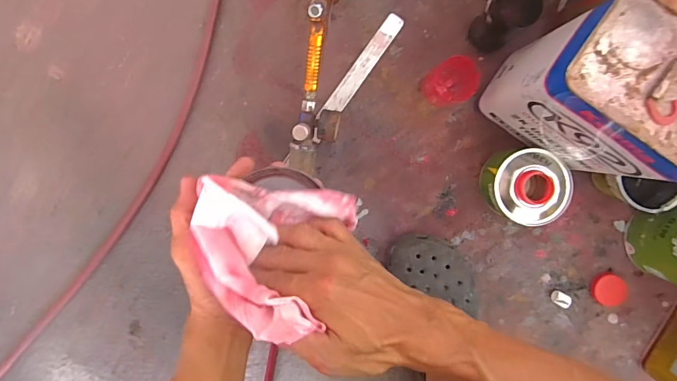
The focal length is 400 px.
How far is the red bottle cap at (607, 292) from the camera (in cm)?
58.7
